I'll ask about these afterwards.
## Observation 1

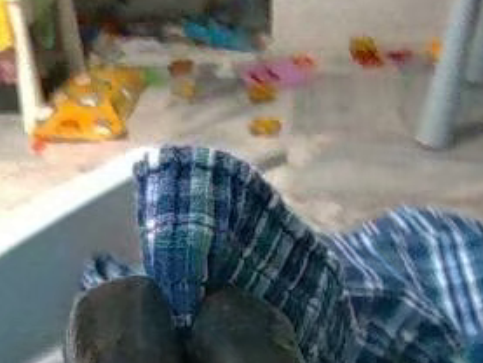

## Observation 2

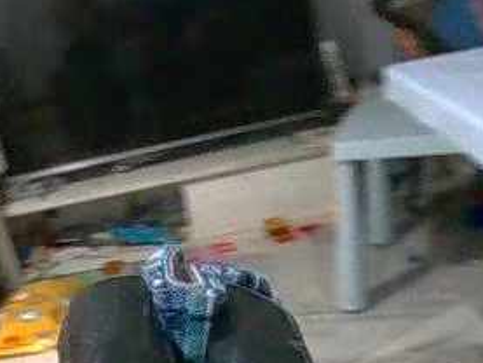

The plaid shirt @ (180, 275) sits 8.7 centimeters from the camera.
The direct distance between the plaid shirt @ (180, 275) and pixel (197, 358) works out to 1.3 centimeters.
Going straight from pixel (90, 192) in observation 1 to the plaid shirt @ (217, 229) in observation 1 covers 36.9 centimeters.
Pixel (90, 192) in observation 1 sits 45.6 centimeters from the camera.
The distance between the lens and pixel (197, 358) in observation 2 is 7.7 centimeters.
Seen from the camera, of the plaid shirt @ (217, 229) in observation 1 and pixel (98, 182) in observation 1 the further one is pixel (98, 182) in observation 1.
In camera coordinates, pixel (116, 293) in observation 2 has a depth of 8.2 centimeters.
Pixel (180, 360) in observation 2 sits 7.6 centimeters from the camera.
